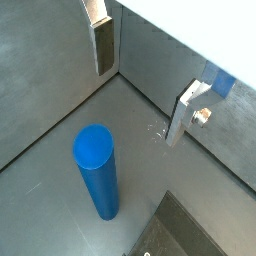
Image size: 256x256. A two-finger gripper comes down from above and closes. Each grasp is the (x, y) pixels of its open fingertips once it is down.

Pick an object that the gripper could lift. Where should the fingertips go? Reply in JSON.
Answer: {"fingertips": [[70, 176], [123, 152]]}

